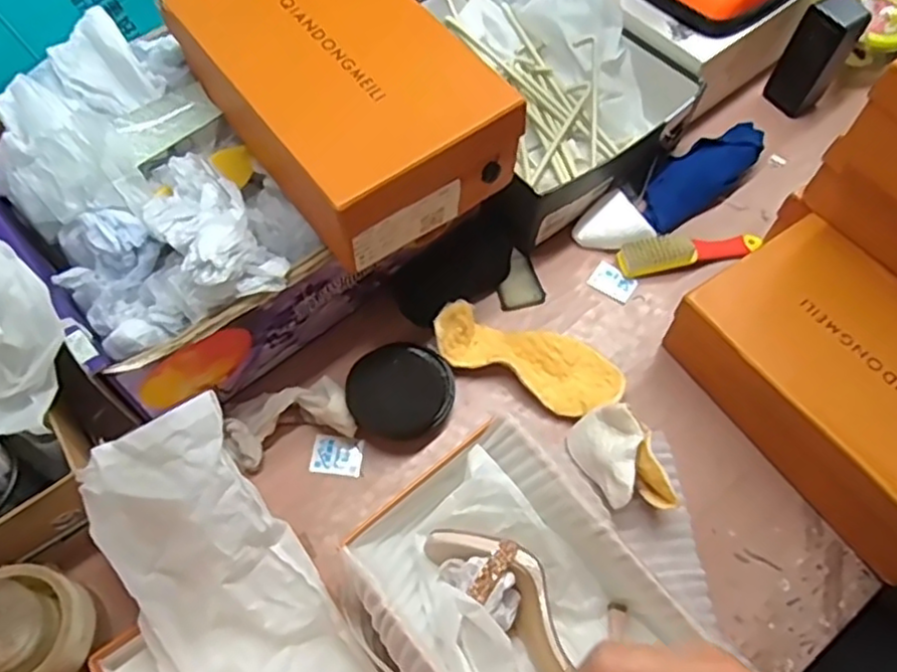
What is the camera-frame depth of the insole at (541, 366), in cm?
66.4
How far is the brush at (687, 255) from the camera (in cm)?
74.2
